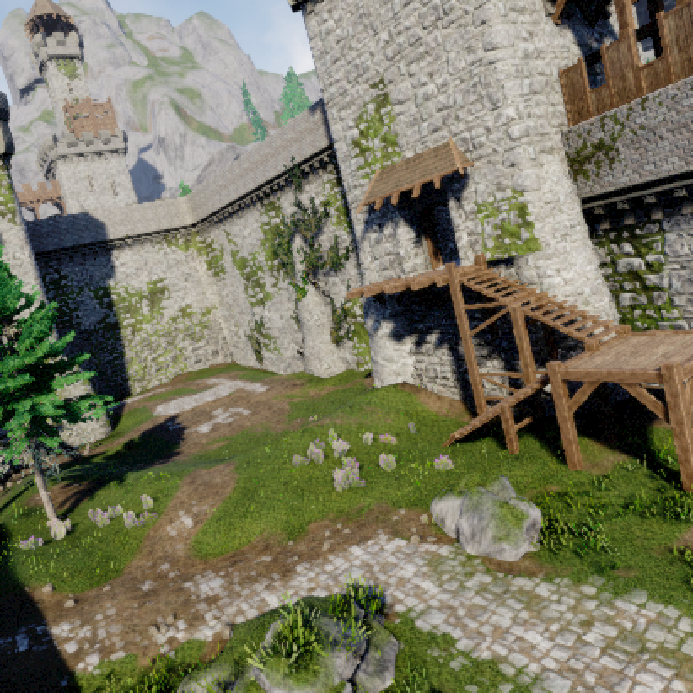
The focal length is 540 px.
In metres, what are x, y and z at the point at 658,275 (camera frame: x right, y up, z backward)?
(10.36, 2.43, -19.64)

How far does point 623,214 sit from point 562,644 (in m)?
14.8

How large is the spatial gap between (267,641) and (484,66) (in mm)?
19080

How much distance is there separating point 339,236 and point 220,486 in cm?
1813

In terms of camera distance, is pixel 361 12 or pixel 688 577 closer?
pixel 688 577

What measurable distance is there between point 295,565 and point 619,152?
16691 millimetres

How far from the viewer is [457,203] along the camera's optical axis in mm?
22051

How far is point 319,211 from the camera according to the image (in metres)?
33.7

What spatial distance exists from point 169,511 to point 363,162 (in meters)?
17.4

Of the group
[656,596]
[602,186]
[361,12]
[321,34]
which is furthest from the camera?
[321,34]

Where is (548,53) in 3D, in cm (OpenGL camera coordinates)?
(723, 1072, -2039)

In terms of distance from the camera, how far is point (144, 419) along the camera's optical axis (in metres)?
35.3

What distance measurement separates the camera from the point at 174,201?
4642 cm

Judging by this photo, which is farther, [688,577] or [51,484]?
[51,484]

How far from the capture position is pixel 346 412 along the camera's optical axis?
24.5 m

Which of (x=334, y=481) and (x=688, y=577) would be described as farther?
(x=334, y=481)

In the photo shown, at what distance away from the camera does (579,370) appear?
1582 centimetres

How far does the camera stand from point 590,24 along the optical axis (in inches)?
866

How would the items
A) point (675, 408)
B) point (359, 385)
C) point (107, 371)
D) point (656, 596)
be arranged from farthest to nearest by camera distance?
point (107, 371) → point (359, 385) → point (675, 408) → point (656, 596)

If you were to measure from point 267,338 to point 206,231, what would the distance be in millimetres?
11615

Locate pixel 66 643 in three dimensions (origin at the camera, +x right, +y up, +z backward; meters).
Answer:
(-6.94, -7.32, -12.81)

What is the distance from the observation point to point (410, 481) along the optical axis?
18778 mm

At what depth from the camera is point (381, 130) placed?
2391cm
